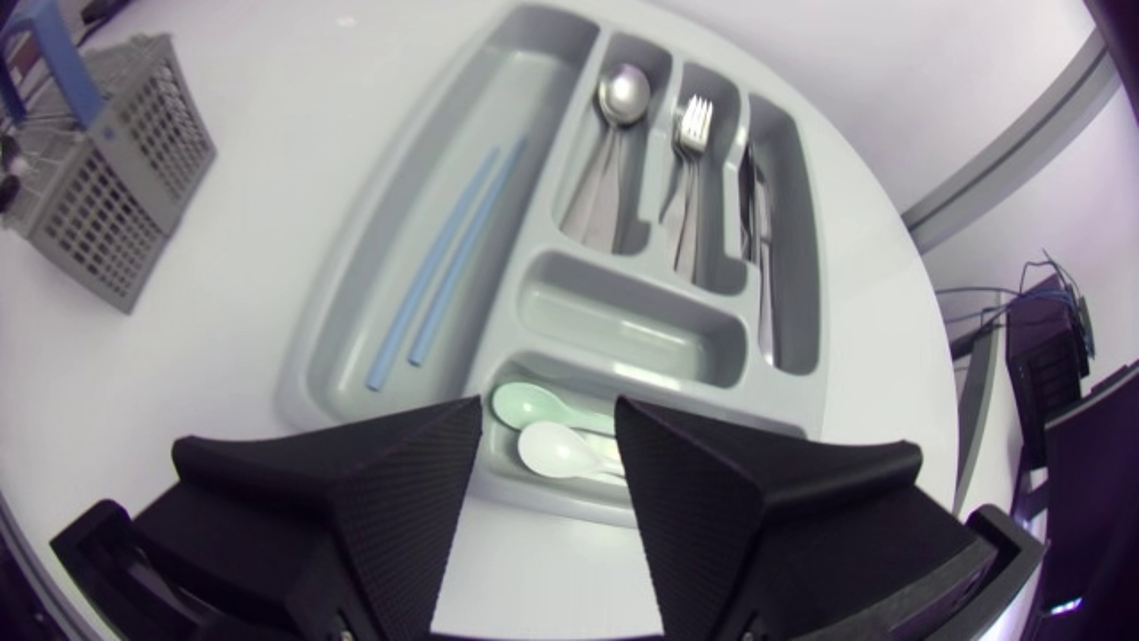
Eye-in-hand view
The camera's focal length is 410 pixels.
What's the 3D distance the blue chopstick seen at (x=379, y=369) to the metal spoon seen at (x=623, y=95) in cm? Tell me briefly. About 27.0 centimeters, straight-line.
